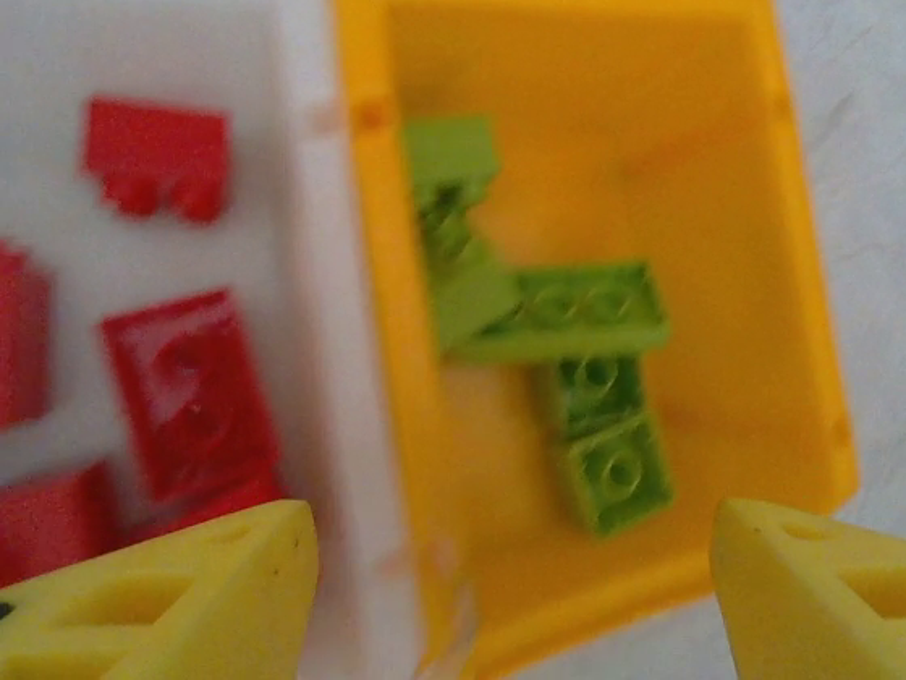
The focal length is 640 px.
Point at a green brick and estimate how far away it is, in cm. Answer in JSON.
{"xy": [612, 468], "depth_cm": 20.6}
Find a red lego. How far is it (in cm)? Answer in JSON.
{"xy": [152, 154], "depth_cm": 15.2}
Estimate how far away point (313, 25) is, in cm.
12.5
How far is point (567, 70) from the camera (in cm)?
17.7
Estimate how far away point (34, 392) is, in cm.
15.7
